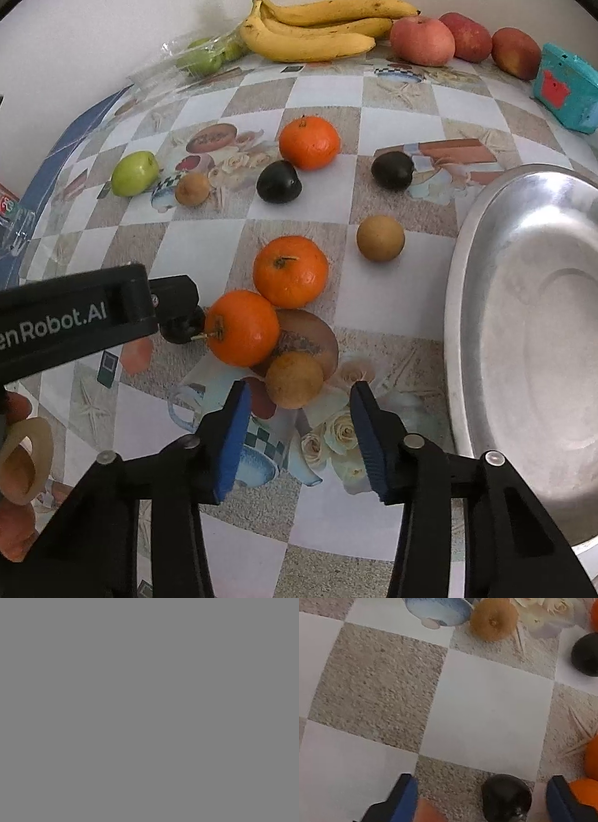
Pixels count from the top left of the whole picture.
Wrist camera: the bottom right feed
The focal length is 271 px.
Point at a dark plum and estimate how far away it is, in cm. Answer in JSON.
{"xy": [504, 799], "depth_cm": 12.5}
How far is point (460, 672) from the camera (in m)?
0.152
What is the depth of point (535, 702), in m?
0.157
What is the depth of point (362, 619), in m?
0.146
